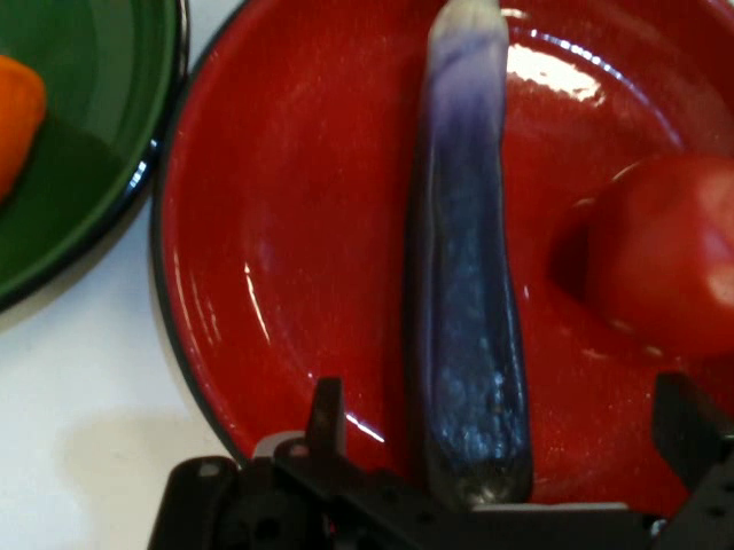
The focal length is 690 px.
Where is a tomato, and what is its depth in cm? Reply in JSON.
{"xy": [664, 264], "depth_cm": 22.7}
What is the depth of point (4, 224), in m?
0.250
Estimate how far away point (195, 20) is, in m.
0.274
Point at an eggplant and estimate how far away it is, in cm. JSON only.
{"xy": [465, 288], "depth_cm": 23.0}
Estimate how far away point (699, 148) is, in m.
0.285
